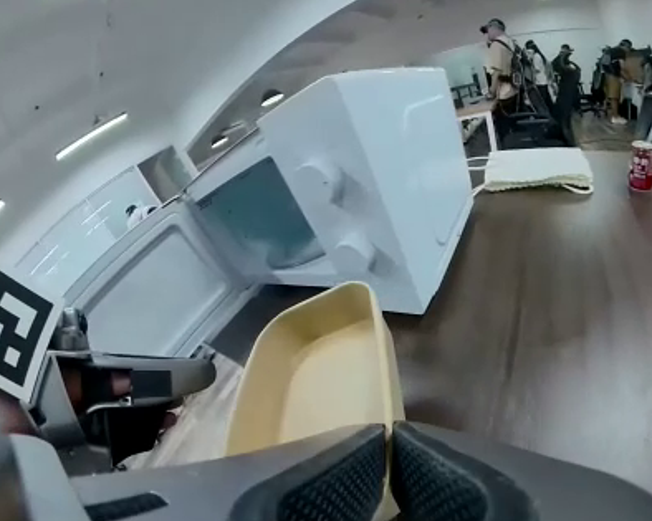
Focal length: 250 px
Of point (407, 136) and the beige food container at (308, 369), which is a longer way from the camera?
point (407, 136)
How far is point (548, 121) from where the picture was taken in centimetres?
139.2
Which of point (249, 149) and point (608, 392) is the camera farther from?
point (249, 149)
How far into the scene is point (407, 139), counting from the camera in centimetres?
23.2
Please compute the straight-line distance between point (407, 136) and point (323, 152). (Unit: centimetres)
9.2
